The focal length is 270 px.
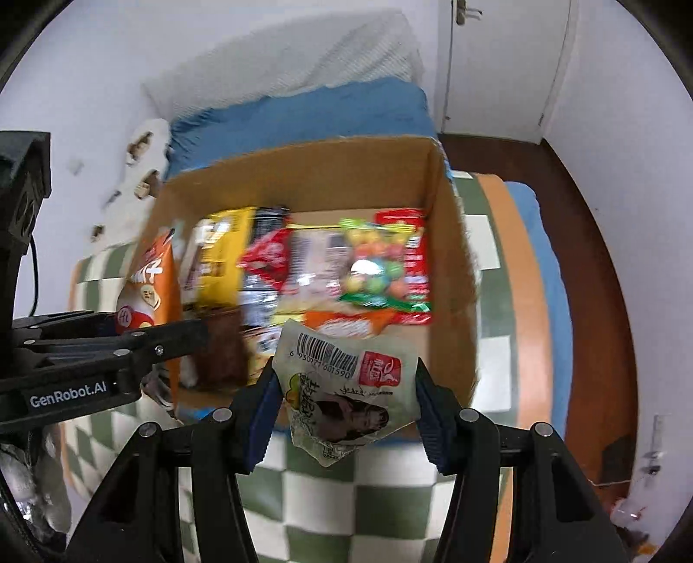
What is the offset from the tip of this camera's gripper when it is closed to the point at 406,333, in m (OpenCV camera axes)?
(0.058, 0.008, 0.151)

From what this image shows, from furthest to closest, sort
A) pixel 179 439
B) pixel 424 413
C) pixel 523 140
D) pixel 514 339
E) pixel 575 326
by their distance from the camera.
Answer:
pixel 523 140 > pixel 575 326 > pixel 514 339 > pixel 424 413 > pixel 179 439

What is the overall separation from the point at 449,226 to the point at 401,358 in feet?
0.60

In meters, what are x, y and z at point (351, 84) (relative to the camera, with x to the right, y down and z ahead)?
(0.004, -1.197, 1.213)

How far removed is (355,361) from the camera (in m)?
0.10

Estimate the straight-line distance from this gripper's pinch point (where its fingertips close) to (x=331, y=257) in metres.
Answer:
0.18

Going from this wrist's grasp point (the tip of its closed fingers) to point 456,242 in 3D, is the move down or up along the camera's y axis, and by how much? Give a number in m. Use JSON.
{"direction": "up", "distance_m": 0.080}

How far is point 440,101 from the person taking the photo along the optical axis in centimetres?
154.8

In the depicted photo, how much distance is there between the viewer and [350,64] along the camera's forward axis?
1.16 metres

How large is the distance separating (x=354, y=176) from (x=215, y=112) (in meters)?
1.54

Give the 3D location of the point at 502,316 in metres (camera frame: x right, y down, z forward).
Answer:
(0.167, 0.027, 0.263)

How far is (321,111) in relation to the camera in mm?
1118

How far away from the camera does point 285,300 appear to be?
288 mm

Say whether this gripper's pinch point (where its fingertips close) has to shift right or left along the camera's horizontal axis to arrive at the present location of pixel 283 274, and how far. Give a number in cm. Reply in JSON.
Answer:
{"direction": "left", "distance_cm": 7.5}

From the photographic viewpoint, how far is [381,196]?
32.4 cm

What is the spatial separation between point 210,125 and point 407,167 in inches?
58.07

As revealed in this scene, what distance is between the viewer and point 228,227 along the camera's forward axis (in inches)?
12.41

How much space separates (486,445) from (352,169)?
0.29 metres

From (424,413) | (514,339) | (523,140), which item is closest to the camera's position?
(424,413)

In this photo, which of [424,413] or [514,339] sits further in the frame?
[514,339]

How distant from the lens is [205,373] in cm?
26.8

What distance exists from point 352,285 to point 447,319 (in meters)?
0.10

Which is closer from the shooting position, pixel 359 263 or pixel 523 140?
pixel 359 263

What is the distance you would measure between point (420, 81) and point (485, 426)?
2031mm

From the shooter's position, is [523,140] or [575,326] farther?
[523,140]

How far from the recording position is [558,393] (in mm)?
225

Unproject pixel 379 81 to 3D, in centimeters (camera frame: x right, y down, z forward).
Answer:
(16.6, -123.0, 121.6)
